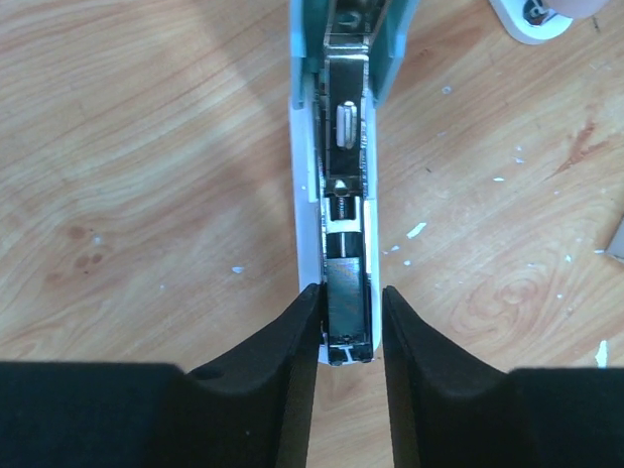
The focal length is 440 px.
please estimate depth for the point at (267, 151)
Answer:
approximately 16.2 cm
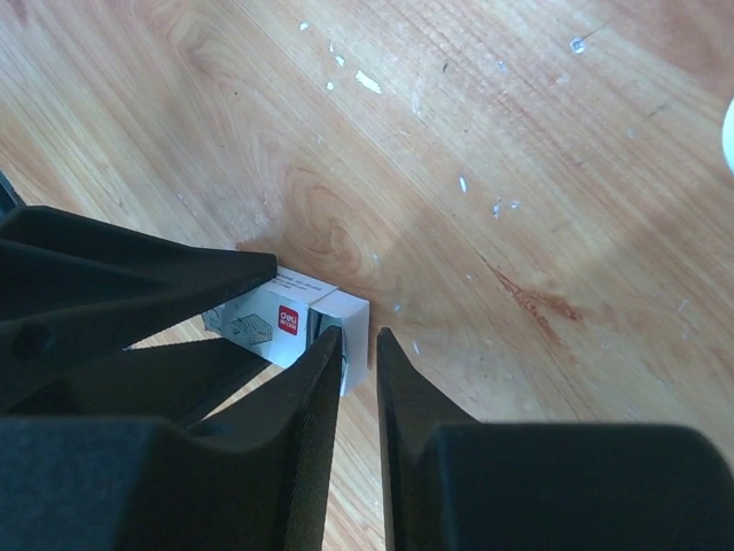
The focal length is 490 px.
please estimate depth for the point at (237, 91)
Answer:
approximately 16.3 cm
